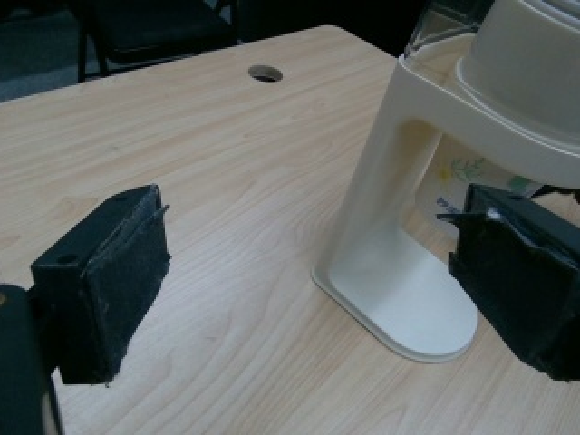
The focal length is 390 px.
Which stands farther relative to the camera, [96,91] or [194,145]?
[96,91]

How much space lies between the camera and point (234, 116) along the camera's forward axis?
46.6 centimetres

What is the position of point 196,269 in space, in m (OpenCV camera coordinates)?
(-0.074, 0.041, 0.312)

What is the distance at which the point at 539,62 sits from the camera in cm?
16.5

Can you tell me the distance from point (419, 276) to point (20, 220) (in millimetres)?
332

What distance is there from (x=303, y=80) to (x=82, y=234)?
525 mm

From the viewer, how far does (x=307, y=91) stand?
540 mm

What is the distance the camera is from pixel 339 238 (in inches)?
11.16

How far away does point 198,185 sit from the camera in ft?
1.23

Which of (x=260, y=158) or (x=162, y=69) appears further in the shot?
(x=162, y=69)

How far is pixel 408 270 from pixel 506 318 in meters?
0.26

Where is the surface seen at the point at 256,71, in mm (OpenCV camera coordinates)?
(-47, -207, 553)

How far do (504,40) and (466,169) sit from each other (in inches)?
2.58

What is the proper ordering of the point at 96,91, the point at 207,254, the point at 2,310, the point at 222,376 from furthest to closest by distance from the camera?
1. the point at 96,91
2. the point at 207,254
3. the point at 222,376
4. the point at 2,310

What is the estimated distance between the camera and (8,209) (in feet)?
1.03

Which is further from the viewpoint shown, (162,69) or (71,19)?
(71,19)

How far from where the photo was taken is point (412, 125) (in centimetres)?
22.3

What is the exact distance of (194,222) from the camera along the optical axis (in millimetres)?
344

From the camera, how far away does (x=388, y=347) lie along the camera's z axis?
295mm

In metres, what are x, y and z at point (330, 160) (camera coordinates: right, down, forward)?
(0.046, -0.064, 0.442)

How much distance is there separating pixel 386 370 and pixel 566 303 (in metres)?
0.23

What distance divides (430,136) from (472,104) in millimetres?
78

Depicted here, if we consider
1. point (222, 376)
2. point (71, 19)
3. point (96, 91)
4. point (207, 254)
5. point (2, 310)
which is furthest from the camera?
point (71, 19)
